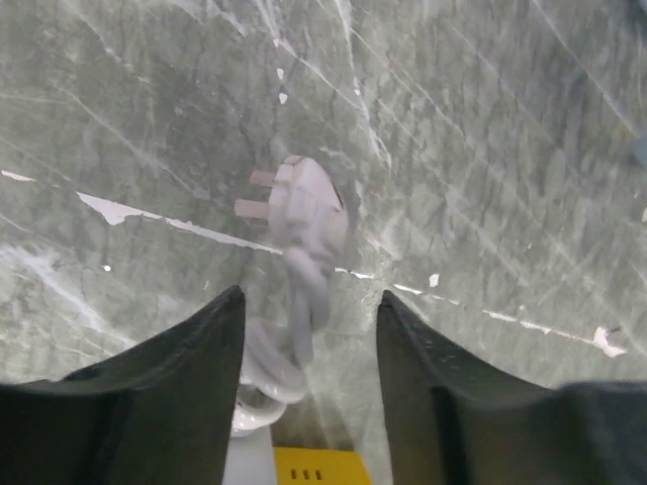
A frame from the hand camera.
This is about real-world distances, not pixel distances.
how far the spot at pixel (483, 413) from the spot at pixel (165, 32) -> 19.3 centimeters
From this vantage point, how far off is the spot at pixel (405, 90)? -> 21.2 centimeters
What distance separates the spot at pixel (385, 119) from the camera? -> 21.2 centimeters
Need to know the nearer one: the spot at pixel (113, 59) or the spot at pixel (483, 413). -> the spot at pixel (483, 413)
What's the distance to the spot at pixel (530, 102) from the camera position? -> 22.8 centimeters
